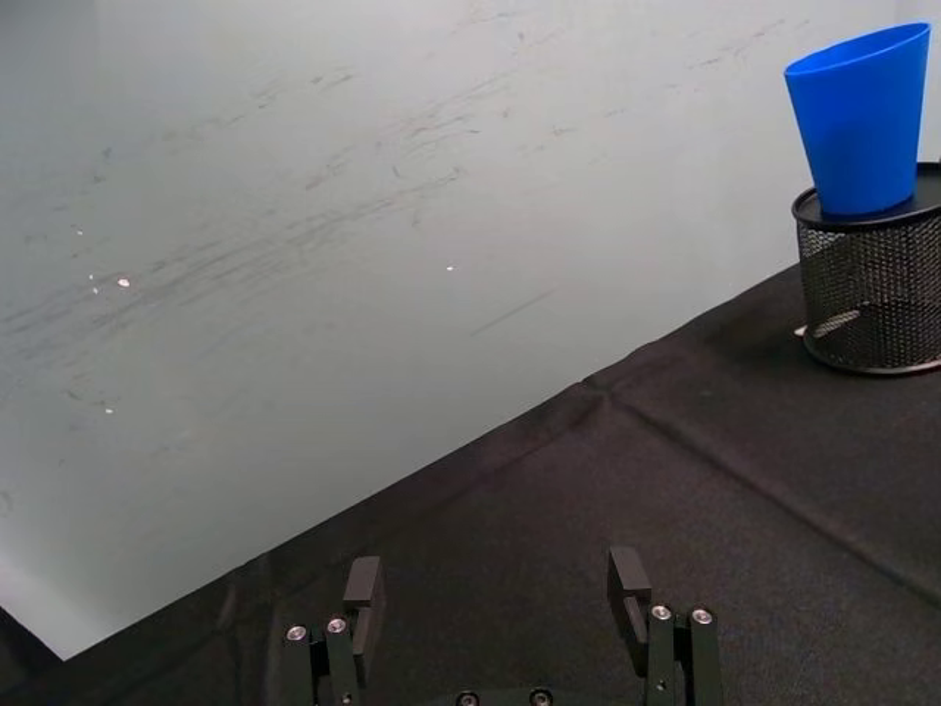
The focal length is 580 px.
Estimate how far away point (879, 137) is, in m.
0.289
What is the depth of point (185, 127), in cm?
56.8
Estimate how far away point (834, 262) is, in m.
0.323
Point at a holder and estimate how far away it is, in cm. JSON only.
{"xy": [875, 287], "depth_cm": 31.4}
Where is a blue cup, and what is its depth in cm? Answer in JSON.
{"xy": [860, 125], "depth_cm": 28.8}
